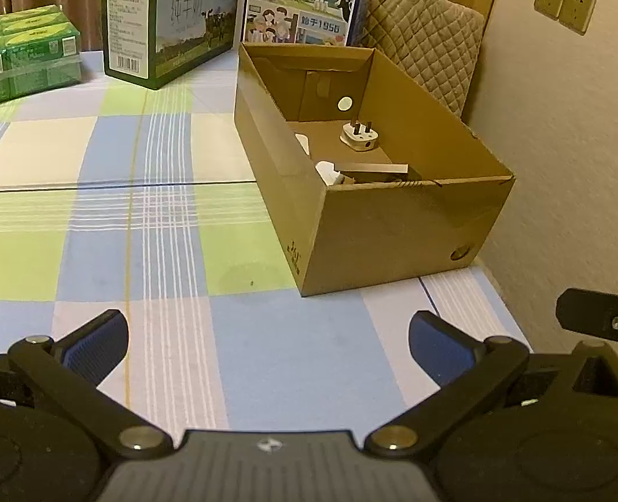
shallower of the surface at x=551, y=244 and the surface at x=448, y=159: The surface at x=448, y=159.
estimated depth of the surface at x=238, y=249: 45 centimeters.
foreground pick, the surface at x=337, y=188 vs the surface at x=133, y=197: The surface at x=337, y=188.
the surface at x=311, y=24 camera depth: 72 centimeters.
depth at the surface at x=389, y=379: 37 centimeters.
